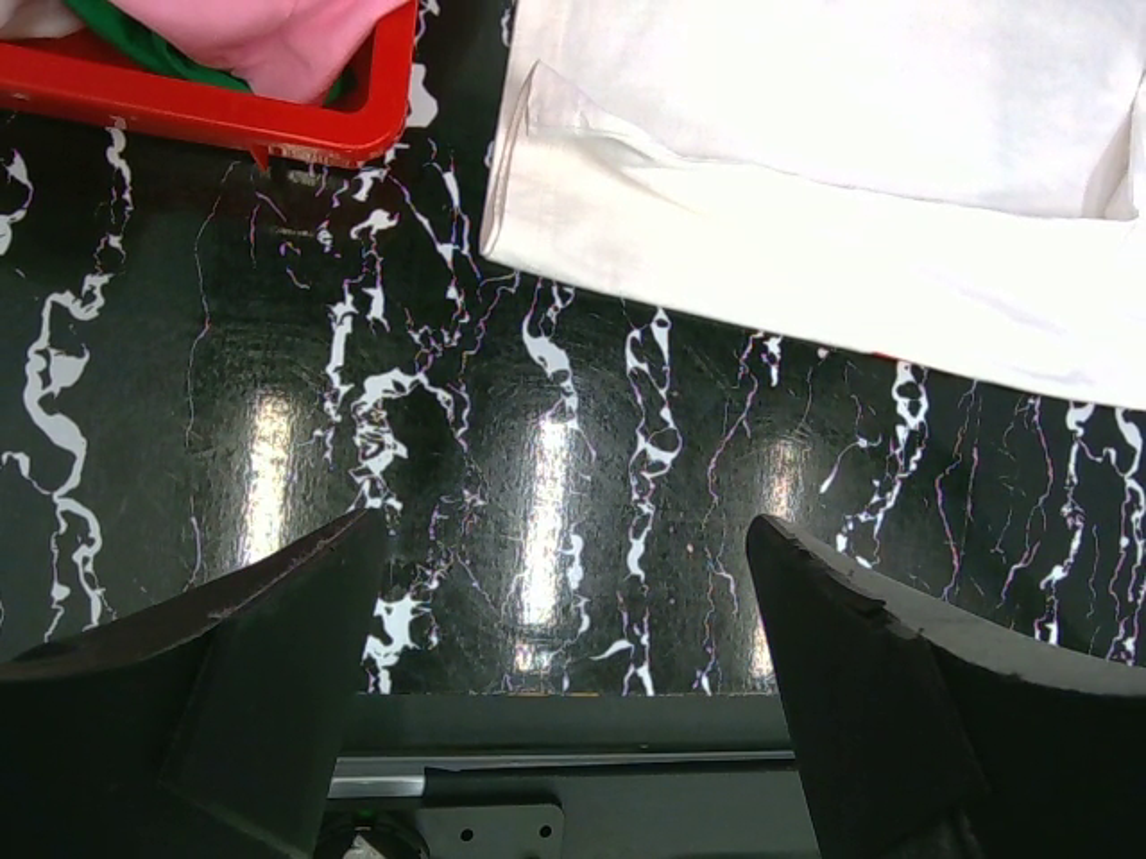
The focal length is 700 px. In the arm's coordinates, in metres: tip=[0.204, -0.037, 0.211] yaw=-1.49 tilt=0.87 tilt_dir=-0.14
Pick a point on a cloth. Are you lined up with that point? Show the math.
Cloth: at (853, 174)
Where the gripper would land if it went straight down: (468, 465)
Gap right in the picture ≈ 0.212 m
Gap up in the picture ≈ 0.162 m
Picture right, in the arm's axes = (cos(yaw), sin(yaw)) = (cos(-1.49), sin(-1.49)) = (0.081, -0.997)
Picture up, in the arm's axes = (-sin(yaw), cos(yaw)) = (0.997, 0.081)
Move = gap right × picture right + gap up × picture up = 0.212 × (0.081, -0.997) + 0.162 × (0.997, 0.081) = (0.179, -0.198) m
Target = tip + move = (0.204, -0.037) + (0.179, -0.198) = (0.383, -0.235) m
Distance to move = √(0.179² + (-0.198)²) = 0.267 m
Lined up (within 0.02 m)? 0.267 ≥ 0.02, so no
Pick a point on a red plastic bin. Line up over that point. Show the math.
Red plastic bin: at (77, 79)
Where the gripper would land if it went straight down: (468, 465)
Gap right in the picture ≈ -0.139 m
Gap up in the picture ≈ 0.135 m
Picture right, in the arm's axes = (cos(yaw), sin(yaw)) = (cos(-1.49), sin(-1.49)) = (0.081, -0.997)
Picture up, in the arm's axes = (-sin(yaw), cos(yaw)) = (0.997, 0.081)
Move = gap right × picture right + gap up × picture up = -0.139 × (0.081, -0.997) + 0.135 × (0.997, 0.081) = (0.123, 0.150) m
Target = tip + move = (0.204, -0.037) + (0.123, 0.150) = (0.327, 0.113) m
Distance to move = √(0.123² + 0.150²) = 0.194 m
Lined up to begin with (within 0.02 m)? 0.194 ≥ 0.02, so no
